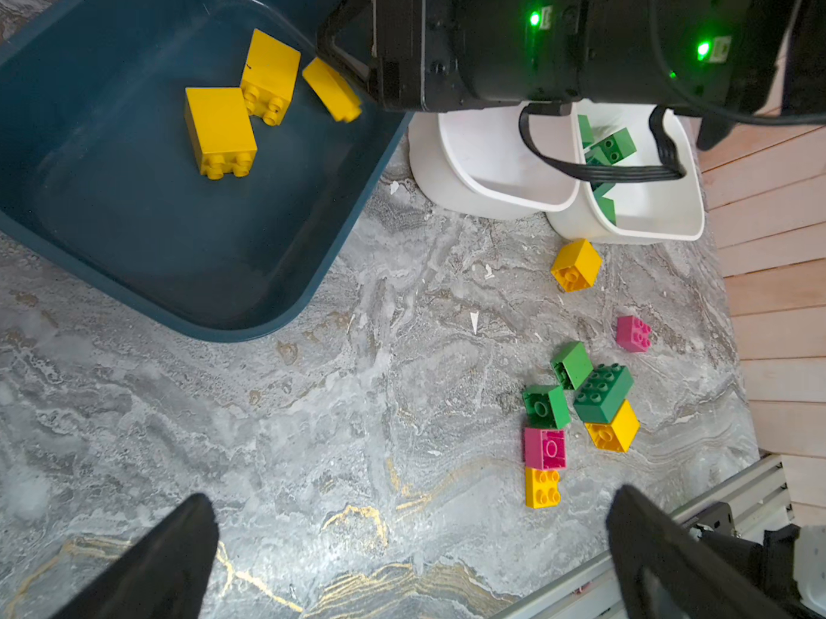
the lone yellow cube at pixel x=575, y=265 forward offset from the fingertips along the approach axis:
12.2 inches
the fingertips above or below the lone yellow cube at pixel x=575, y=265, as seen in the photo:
below
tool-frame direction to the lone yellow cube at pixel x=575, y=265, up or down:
down
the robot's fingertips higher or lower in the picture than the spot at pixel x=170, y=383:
lower
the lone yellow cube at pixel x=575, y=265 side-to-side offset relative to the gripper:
right by 6.8 inches
